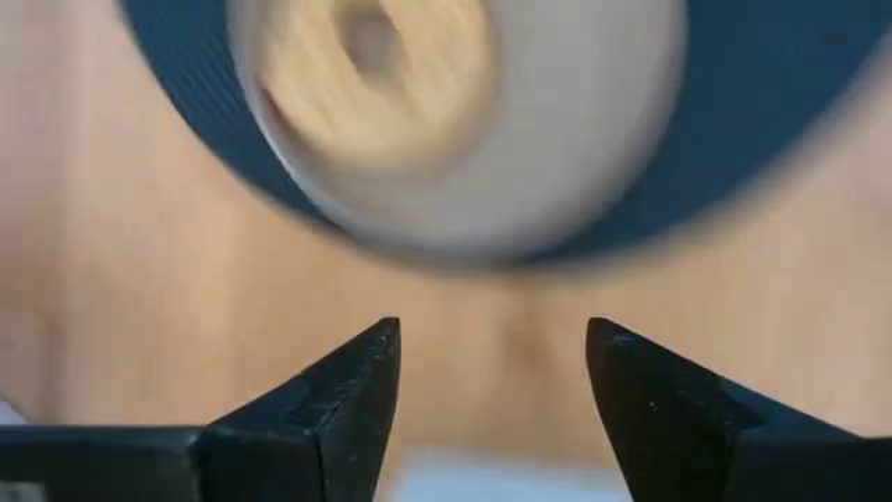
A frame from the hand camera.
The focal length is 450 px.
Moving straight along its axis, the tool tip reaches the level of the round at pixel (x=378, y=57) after 123 mm.
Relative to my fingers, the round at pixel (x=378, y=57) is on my left.
